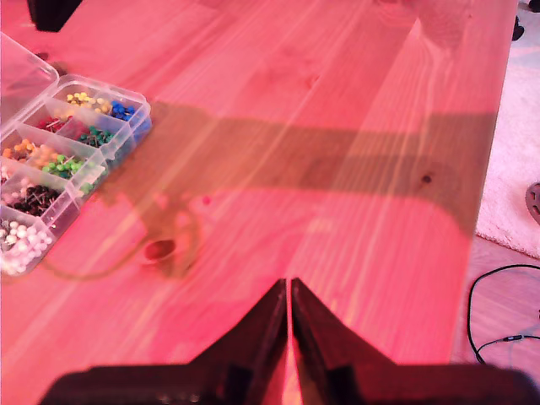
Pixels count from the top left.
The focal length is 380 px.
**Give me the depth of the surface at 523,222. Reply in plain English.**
Roughly 44.1 inches from the viewpoint.

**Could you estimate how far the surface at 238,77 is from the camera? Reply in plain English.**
Somewhere near 11.4 inches.

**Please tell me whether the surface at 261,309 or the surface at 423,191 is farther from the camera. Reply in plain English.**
Farther: the surface at 423,191

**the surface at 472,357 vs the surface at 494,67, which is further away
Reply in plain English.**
Probably the surface at 472,357.

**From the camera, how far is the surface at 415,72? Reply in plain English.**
Depth: 12.2 inches.

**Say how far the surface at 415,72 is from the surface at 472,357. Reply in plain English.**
Estimated: 32.7 inches.

